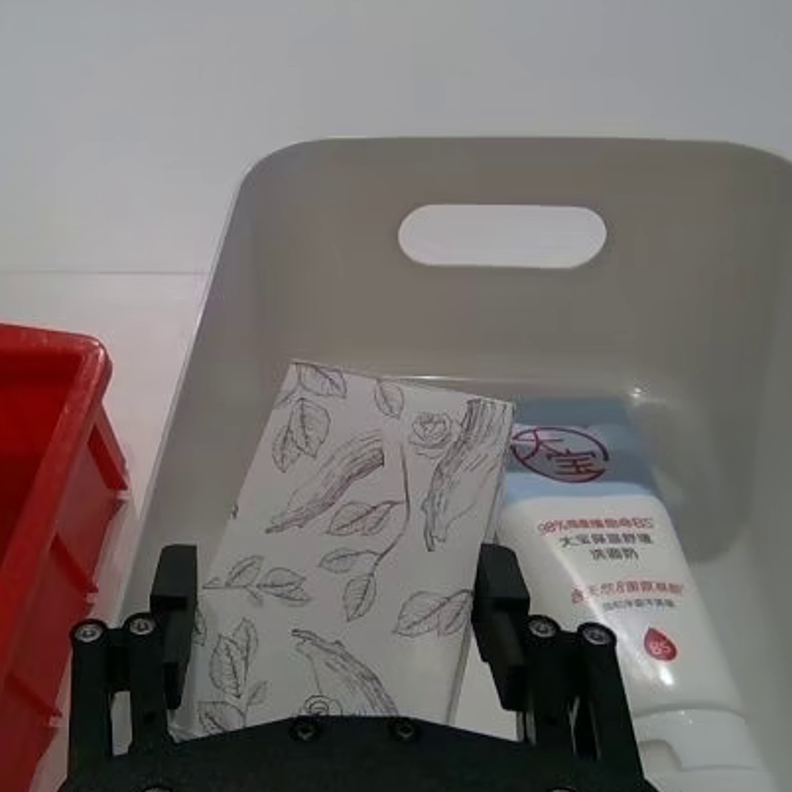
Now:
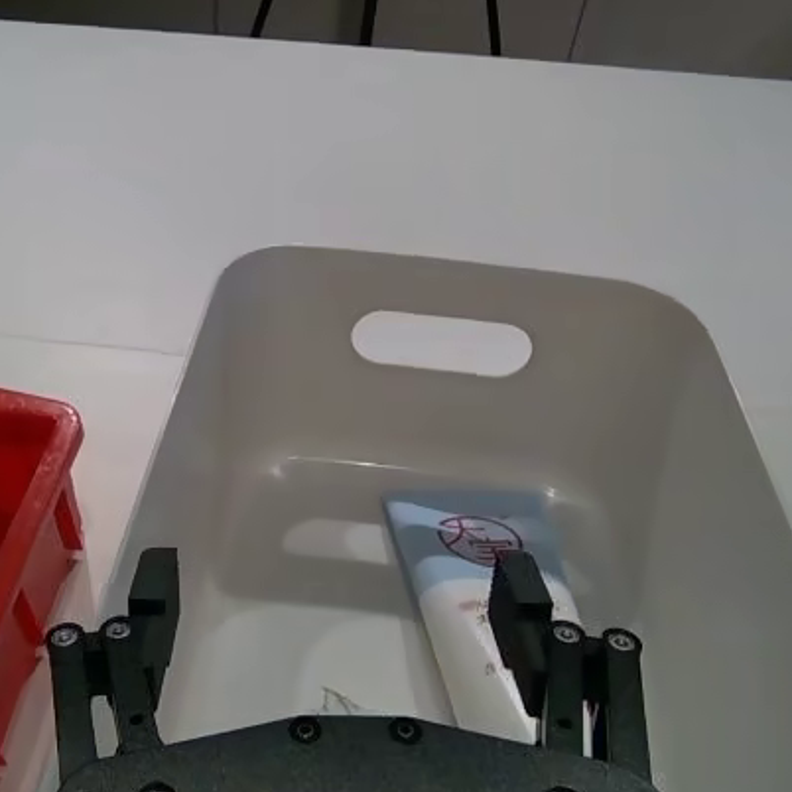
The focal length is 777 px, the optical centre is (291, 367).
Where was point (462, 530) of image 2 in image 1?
[538, 443]
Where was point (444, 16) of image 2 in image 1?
out of view
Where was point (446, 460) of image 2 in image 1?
[515, 365]
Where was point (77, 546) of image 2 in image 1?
[122, 486]
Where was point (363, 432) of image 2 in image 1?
[421, 342]
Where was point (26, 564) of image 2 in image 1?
[57, 512]
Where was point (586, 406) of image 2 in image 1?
[673, 294]
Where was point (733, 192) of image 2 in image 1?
out of view
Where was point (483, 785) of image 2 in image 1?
on the gripper
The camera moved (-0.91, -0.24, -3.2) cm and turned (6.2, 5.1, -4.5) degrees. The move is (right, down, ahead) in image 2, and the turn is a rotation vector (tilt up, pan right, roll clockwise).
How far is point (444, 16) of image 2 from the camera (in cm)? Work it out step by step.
Match in image 1: out of view, so can't triangulate
Depth by eye ≈ 153.8 cm
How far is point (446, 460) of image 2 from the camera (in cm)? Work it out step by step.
Match in image 1: (515, 365)
Lens distortion: small
Without the rotation = (515, 365) rotated by (-6.2, -5.1, 4.5) degrees = (439, 463)
Shift in x = 439 − 446 = -7 px, too small to triangulate
Depth by eye ≈ 39.9 cm
